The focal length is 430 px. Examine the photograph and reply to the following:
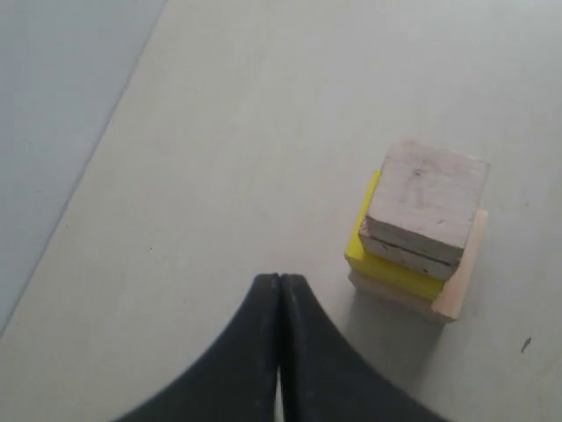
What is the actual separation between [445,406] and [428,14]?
38.1 cm

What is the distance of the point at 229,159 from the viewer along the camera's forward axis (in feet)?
1.559

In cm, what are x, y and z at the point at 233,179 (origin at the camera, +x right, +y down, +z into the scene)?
(-5.0, -1.3, 46.6)

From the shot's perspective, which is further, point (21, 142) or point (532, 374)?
point (21, 142)

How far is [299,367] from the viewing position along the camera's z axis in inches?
2.95

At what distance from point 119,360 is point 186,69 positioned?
1.097ft

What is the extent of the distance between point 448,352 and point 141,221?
0.331 metres

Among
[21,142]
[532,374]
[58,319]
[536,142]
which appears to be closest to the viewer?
[532,374]

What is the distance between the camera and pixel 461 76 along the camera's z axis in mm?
437

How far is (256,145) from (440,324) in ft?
0.825

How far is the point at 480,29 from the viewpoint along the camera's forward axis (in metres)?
0.447

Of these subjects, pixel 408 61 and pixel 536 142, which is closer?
pixel 536 142

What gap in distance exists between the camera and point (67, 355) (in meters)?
0.451

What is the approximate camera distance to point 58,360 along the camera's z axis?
0.452 meters

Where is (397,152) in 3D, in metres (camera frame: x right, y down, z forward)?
(0.051, -0.017, 0.188)

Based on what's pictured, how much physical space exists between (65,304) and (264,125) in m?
0.290

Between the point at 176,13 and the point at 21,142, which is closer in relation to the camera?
the point at 21,142

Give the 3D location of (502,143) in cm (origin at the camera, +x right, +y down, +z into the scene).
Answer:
(20.8, -4.5, 40.7)

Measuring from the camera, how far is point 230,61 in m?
0.515

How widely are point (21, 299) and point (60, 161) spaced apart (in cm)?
15.9

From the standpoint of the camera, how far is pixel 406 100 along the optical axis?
1.456 ft

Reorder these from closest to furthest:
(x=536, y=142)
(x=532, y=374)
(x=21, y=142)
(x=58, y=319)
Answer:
1. (x=532, y=374)
2. (x=536, y=142)
3. (x=21, y=142)
4. (x=58, y=319)

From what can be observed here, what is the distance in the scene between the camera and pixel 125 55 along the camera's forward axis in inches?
20.87
